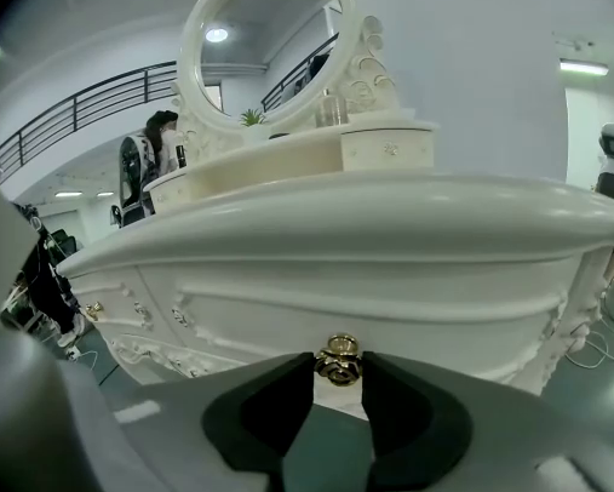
In this image, which is closer: the surface at (309, 265) or the surface at (321, 217)?
(a) the surface at (309, 265)
(b) the surface at (321, 217)
Answer: (b)
Can you tell how far the surface at (210, 211) is from the camera?
(a) 5 inches
(b) 2 inches
(c) 3 inches
(d) 8 inches
Answer: (c)
Where along the depth axis is the gold knob seen at (339, 356), counting from the camera?
(a) 2 inches
(b) 4 inches
Answer: (b)
Ranking the surface at (453, 141) and the surface at (367, 315) by distance from the camera, which comes out farther?
(a) the surface at (367, 315)
(b) the surface at (453, 141)
Answer: (b)
From this vantage point, how far off is the surface at (423, 321)?
(a) 3 inches
(b) 2 inches
Answer: (a)
How far away does the surface at (390, 120) sit from the point where this was shot?
(a) 17 inches
(b) 10 inches
Answer: (b)
I'm wondering how far the surface at (390, 120) is from the surface at (210, 211).
(a) 47 inches
(b) 7 inches
(c) 13 inches
(d) 25 inches
Answer: (c)
